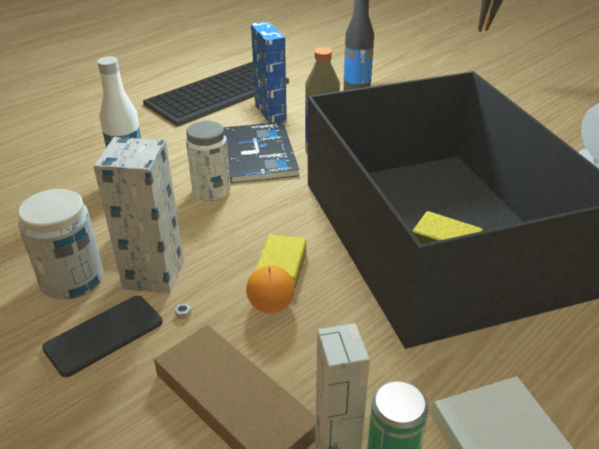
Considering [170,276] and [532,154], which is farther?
[532,154]

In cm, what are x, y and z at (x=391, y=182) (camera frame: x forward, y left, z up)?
(112.4, -16.2, 7.3)

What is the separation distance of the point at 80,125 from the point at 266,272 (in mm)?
657

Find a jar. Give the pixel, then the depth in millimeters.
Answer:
[60,243], 836 millimeters

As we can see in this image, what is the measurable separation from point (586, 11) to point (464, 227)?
1184 mm

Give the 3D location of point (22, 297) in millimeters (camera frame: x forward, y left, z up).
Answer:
(904, 391, -104)

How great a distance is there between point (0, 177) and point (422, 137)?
2.494 feet

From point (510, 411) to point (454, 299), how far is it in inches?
5.78

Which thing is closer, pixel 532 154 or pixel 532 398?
pixel 532 398

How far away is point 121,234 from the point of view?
851 millimetres

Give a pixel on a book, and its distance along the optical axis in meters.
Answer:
(259,152), 1.185 meters

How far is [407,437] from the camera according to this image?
1.936ft

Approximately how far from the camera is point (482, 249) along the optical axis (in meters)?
0.76

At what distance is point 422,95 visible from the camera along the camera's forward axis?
108.6 centimetres

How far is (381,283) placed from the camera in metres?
0.86

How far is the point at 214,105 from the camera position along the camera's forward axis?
1.34 metres

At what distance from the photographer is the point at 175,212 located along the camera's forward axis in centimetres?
90.3

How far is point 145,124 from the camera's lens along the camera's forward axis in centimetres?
130.1

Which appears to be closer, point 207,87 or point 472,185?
point 472,185
